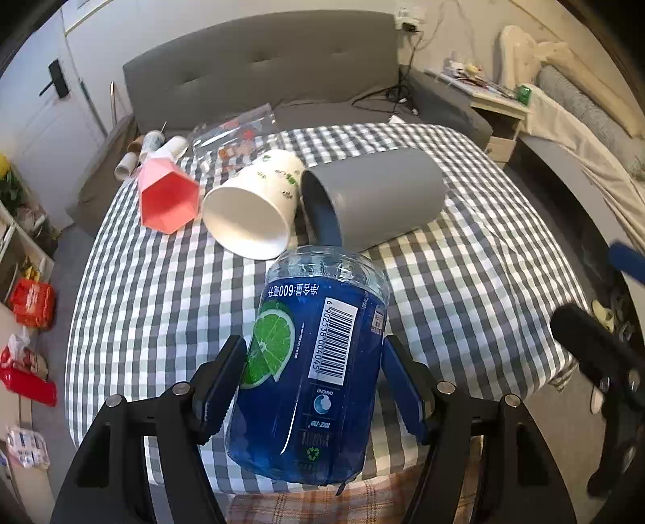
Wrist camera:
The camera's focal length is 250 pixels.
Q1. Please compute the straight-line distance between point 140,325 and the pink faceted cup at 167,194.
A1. 4.9 inches.

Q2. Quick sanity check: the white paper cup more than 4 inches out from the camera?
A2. Yes.

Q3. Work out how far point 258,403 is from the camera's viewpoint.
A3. 3.4 inches.

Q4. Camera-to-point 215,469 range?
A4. 4.6 inches.

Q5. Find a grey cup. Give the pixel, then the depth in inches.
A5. 379,197, 6.0 inches

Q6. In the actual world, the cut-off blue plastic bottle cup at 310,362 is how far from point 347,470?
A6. 1.9 inches.

